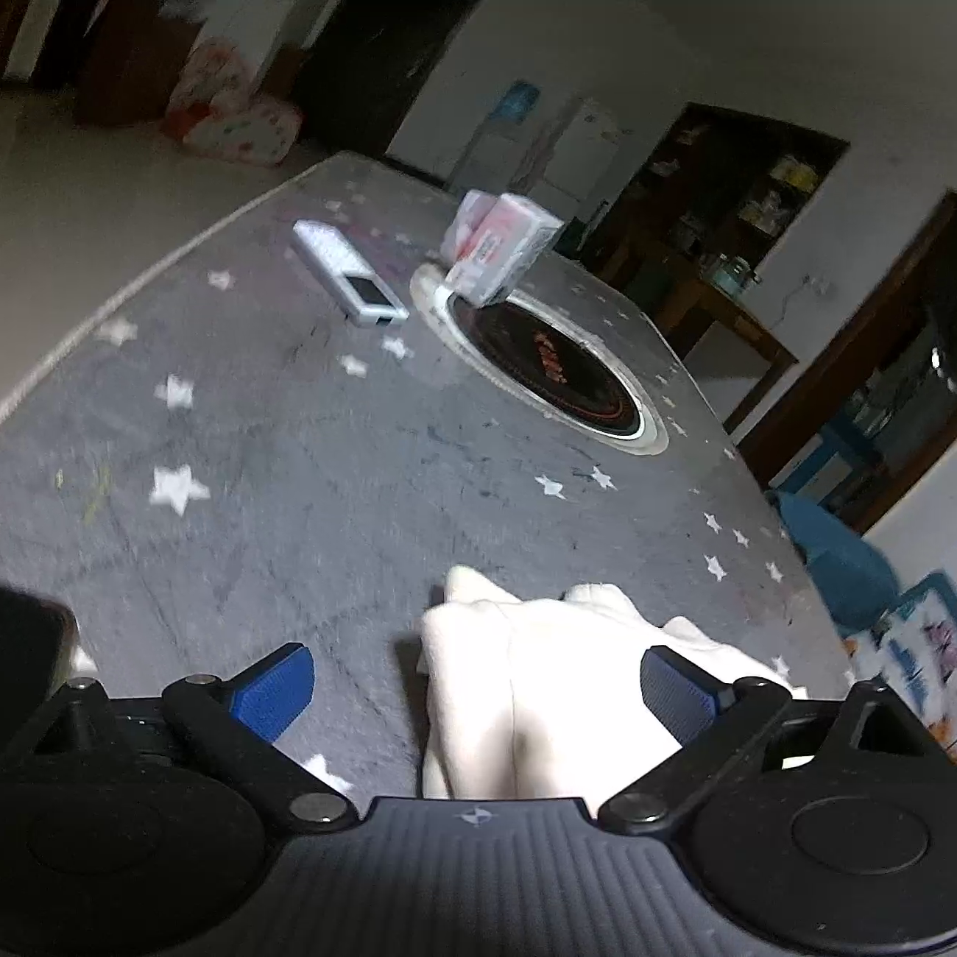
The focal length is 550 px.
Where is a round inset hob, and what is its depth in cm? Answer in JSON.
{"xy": [563, 373], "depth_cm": 54.8}
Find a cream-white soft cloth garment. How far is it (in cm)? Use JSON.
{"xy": [534, 702], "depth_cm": 20.5}
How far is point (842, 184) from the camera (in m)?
2.111
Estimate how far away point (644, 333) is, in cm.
92.2
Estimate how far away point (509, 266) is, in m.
0.520
